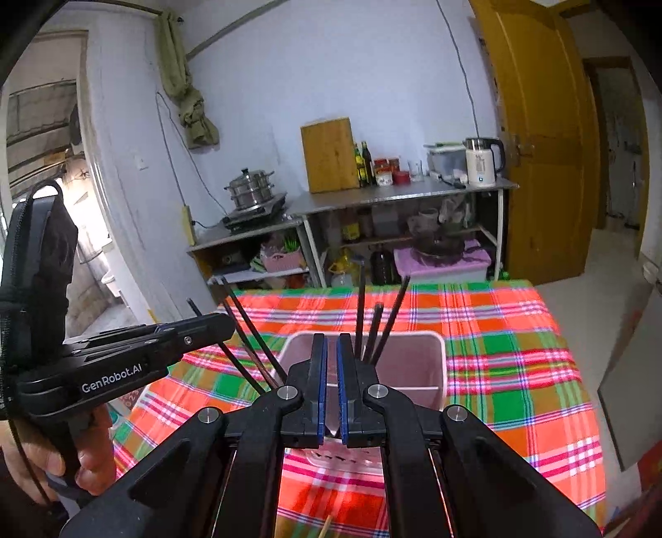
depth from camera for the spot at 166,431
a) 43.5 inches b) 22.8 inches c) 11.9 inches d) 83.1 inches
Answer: c
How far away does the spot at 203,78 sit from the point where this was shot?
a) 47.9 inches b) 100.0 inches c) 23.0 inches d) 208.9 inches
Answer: a
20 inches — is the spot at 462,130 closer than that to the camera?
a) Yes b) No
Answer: b
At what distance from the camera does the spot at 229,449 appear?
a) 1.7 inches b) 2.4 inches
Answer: b
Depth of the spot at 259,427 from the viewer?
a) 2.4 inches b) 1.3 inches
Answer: a
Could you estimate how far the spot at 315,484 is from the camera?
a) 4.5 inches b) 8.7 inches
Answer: b
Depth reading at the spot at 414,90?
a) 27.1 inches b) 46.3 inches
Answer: b
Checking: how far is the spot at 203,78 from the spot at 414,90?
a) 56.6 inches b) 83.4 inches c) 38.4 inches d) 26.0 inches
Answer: a
